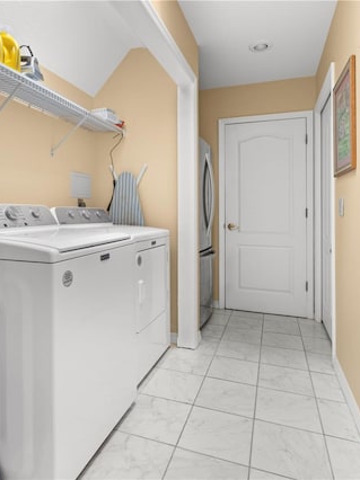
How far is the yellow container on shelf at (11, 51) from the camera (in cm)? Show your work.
Endpoints: (8, 33), (13, 69)
Real span ≈ 18.1 cm
Apparent span = √((13 − 8)² + (69 − 33)²) = 36 px
Focal length ≈ 340 px
Distance = focal length × real span / apparent span = 340 × 18.1 / 36 = 170.9 cm
